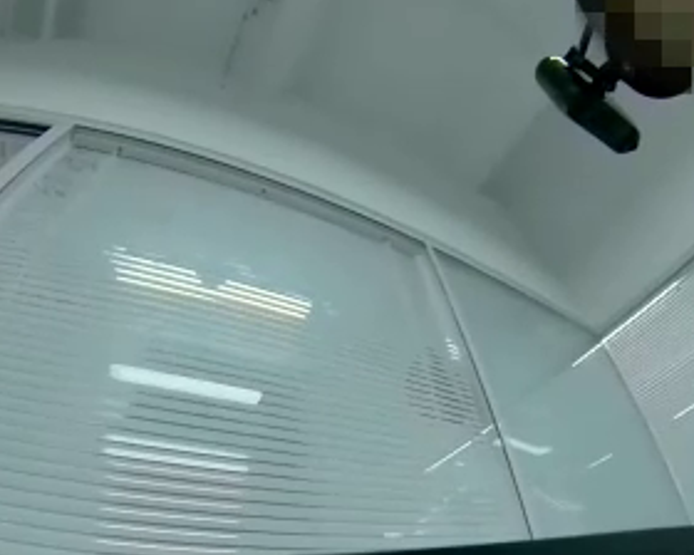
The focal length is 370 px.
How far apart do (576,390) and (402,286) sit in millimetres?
771

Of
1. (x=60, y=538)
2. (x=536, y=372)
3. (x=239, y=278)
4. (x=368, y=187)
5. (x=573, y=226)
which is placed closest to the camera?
(x=60, y=538)

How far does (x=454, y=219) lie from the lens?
1.788 m

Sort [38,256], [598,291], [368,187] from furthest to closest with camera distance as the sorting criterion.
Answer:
[598,291] → [368,187] → [38,256]

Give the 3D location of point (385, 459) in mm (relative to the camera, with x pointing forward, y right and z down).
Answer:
(608, 72, 320)

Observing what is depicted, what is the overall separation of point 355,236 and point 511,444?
2.613ft

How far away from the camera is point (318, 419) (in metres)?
0.615

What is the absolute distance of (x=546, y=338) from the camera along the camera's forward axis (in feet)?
4.665

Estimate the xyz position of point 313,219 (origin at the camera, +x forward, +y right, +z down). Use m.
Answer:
(1.222, -0.104, -0.185)

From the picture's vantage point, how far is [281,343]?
2.377 ft

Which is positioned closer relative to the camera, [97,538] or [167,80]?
[97,538]

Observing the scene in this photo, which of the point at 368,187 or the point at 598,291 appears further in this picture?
the point at 598,291

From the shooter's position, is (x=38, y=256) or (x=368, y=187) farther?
(x=368, y=187)

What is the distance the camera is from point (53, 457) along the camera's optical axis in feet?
1.195

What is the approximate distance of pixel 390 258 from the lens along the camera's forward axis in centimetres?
125.9

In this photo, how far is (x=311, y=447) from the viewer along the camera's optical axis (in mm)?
561

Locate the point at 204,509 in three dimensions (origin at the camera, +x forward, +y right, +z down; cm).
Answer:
(40.3, -19.2, 29.4)

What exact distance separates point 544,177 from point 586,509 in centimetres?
220.6

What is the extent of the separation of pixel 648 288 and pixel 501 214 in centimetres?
100.4

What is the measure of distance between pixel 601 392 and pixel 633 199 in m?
1.230

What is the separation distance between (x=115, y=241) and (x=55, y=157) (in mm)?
417

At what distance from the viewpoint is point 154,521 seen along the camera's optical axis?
36.2 cm

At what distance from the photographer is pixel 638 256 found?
1.829 meters
